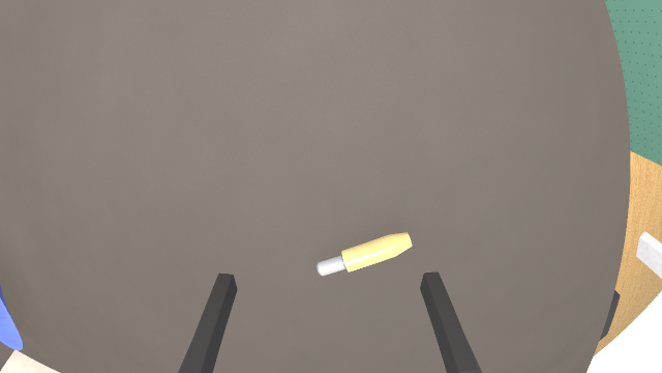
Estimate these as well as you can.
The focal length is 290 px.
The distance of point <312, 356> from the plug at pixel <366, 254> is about 80 mm.
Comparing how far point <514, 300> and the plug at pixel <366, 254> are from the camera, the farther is point <514, 300>.
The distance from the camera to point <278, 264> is 112 mm.
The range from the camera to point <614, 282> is 144 mm.
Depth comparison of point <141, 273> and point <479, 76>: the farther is point <141, 273>.
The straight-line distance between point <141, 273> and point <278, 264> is 70 mm.
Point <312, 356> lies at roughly 139 mm from the camera.
